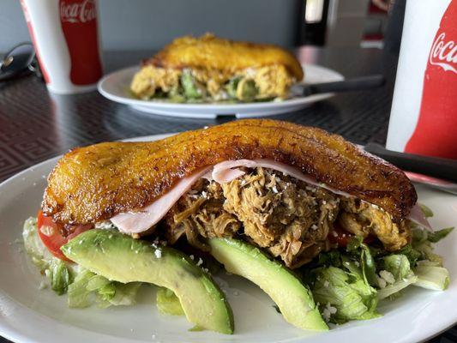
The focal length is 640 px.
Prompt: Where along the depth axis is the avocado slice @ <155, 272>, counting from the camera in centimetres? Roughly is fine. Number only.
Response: 29

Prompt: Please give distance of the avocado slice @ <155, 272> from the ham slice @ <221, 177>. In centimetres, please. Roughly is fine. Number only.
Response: 5

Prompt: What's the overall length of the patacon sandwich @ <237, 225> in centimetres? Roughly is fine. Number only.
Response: 19

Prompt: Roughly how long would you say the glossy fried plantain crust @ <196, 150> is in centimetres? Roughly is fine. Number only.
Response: 16

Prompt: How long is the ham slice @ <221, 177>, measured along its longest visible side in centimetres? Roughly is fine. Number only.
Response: 14

